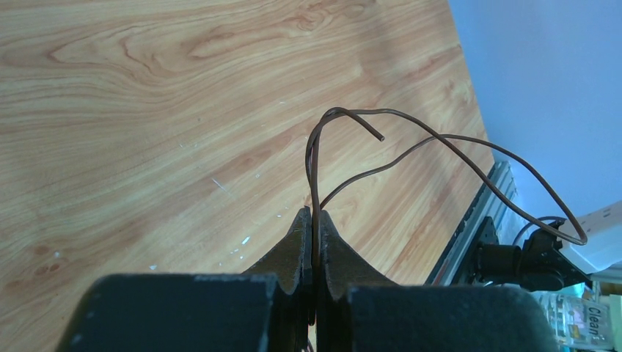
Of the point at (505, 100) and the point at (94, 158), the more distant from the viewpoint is the point at (505, 100).
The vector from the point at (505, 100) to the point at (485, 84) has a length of 2in.
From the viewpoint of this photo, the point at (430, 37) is 21in away.
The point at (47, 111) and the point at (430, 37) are 21in apart.
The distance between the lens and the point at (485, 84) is 27in.
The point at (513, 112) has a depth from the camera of 27in.
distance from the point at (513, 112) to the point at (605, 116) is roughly 6in
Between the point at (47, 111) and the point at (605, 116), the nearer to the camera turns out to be the point at (47, 111).
